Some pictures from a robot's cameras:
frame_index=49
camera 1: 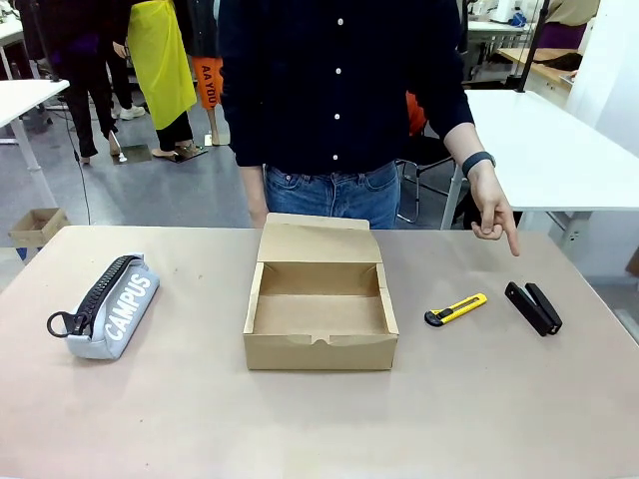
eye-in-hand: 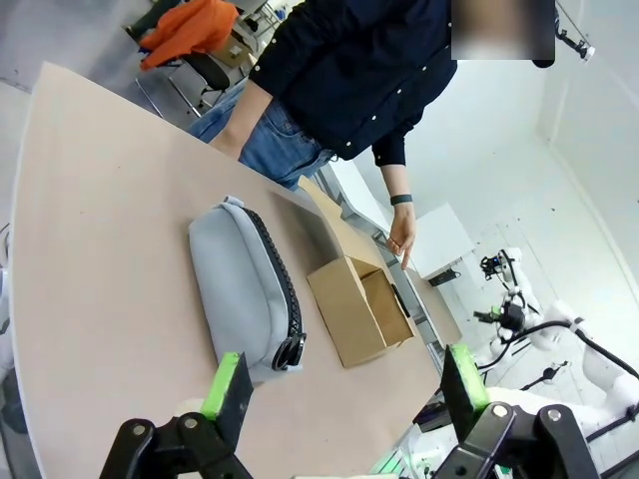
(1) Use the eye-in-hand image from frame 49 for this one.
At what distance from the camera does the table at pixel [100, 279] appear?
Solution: 0.285m
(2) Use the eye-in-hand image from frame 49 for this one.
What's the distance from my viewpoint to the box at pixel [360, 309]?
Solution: 0.609m
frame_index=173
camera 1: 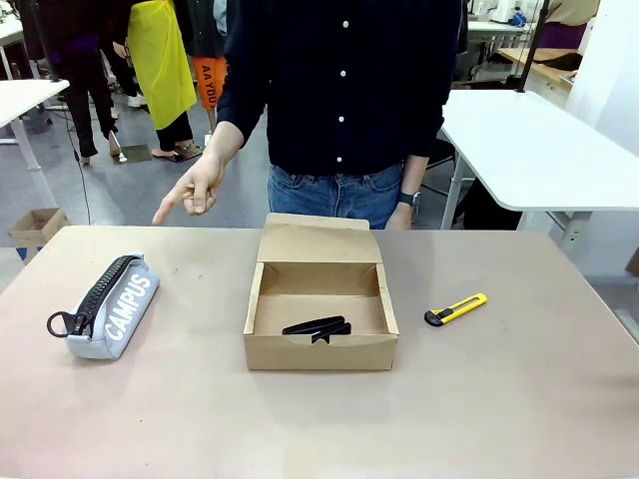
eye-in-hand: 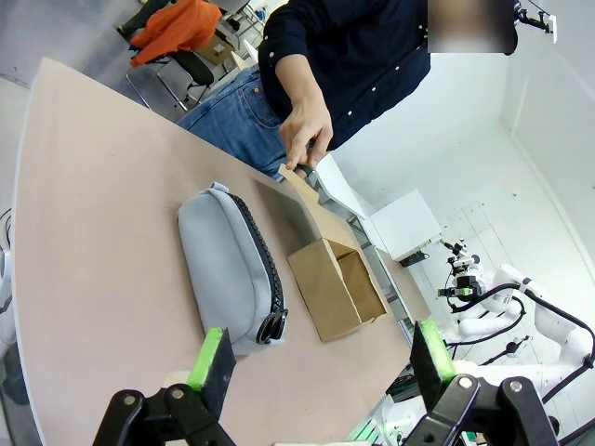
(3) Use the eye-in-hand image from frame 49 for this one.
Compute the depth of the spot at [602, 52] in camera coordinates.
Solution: 1.595m
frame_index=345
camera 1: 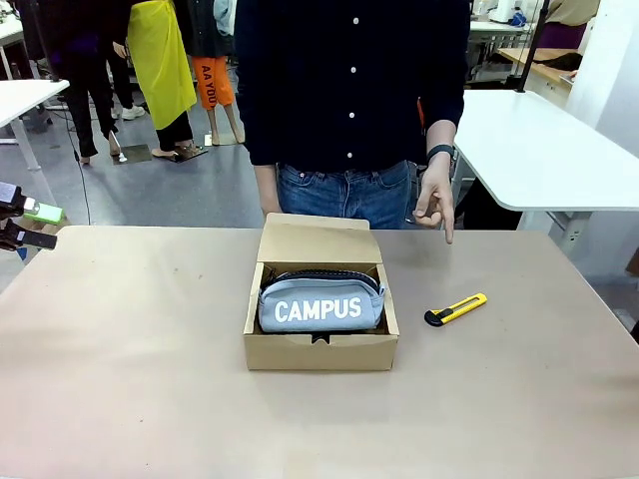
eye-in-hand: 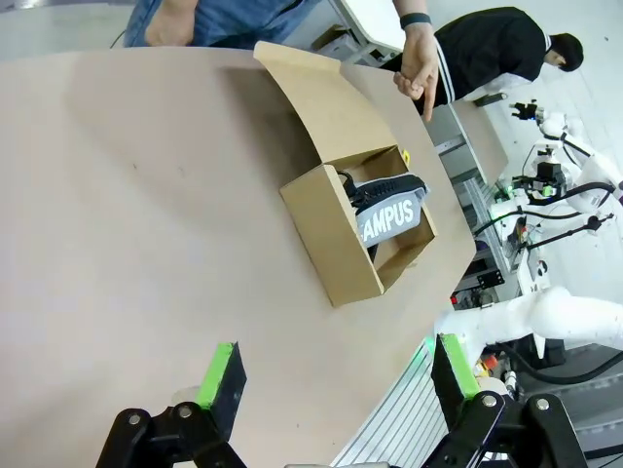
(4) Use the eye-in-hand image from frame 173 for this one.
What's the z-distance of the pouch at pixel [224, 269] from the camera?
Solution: 0.372m
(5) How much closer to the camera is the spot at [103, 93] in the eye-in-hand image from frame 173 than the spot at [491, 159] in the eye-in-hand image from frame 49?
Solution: 3.033m
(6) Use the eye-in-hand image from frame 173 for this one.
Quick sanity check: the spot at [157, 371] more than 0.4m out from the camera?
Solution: no
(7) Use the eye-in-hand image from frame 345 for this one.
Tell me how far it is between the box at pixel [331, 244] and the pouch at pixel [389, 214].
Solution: 0.121m
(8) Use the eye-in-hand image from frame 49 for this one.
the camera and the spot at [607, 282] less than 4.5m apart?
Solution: yes
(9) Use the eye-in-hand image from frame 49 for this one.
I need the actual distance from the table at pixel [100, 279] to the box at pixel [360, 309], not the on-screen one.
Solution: 0.427m
